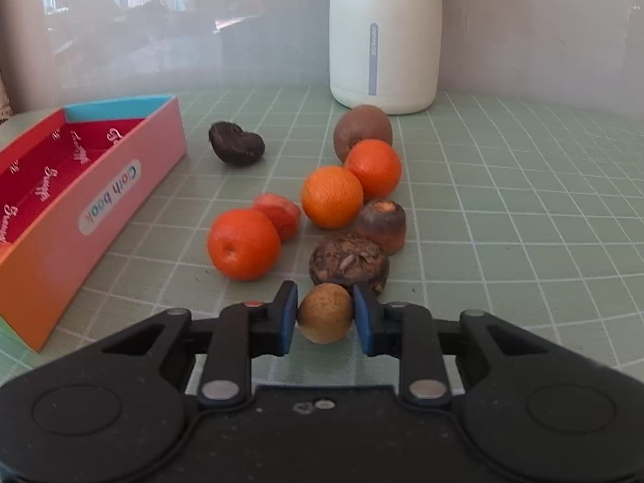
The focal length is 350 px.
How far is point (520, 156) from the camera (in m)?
0.298
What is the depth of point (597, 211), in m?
0.229
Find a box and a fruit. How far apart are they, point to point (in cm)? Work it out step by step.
Box: at (97, 206), depth ≈ 19.3 cm
Fruit: at (330, 196), depth ≈ 20.5 cm
Gap in the image plane ≈ 15.0 cm
Depth gap = 20.5 - 19.3 = 1.2 cm
Distance = sqrt(gap in the image plane^2 + depth gap^2) = sqrt(15.0^2 + 1.2^2) = 15.0 cm
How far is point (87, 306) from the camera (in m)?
0.168
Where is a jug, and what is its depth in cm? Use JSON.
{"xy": [383, 3], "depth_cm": 30.0}
